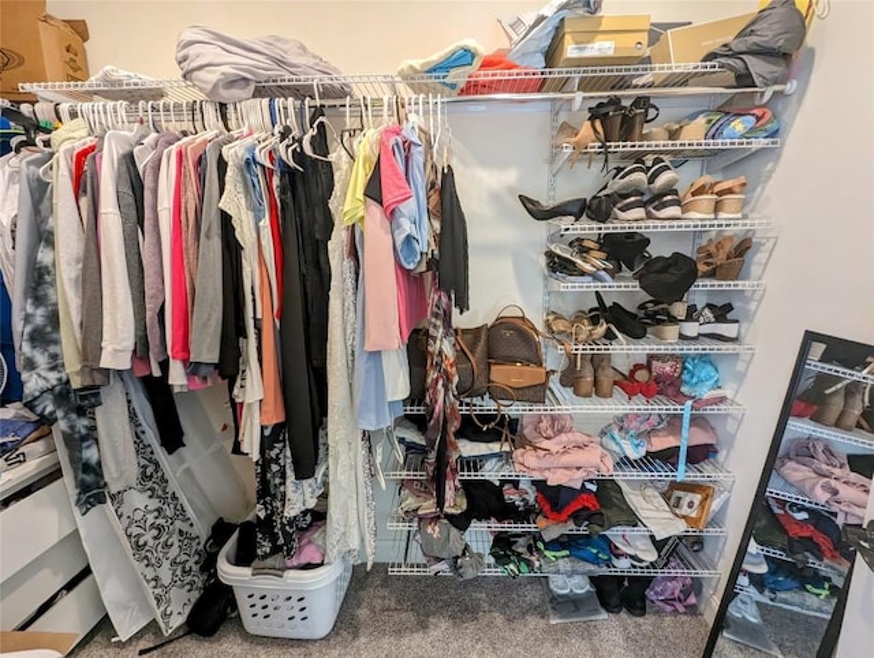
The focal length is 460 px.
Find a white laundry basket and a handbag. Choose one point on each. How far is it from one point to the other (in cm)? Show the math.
White laundry basket: at (287, 597), depth ≈ 159.2 cm
Handbag: at (516, 359), depth ≈ 160.7 cm
Gap across the image ≈ 113.6 cm
Depth gap = 160.7 - 159.2 = 1.5 cm
Distance = √(gap across the image² + depth gap²) = √(113.6² + 1.5²) = 113.6 cm
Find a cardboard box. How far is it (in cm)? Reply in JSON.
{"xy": [697, 40], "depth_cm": 139.0}
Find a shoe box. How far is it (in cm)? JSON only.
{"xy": [600, 41], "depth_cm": 128.3}
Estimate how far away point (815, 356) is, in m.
1.303
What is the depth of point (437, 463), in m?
1.528
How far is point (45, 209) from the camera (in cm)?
126.8
